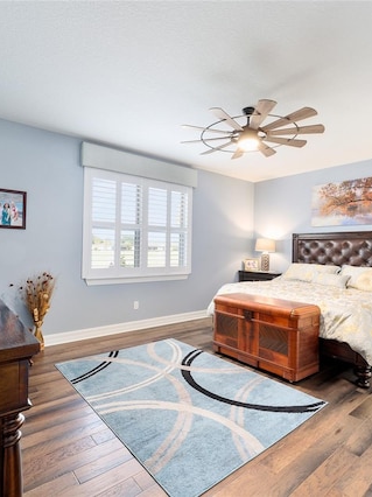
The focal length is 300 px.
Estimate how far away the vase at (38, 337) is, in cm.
335.5
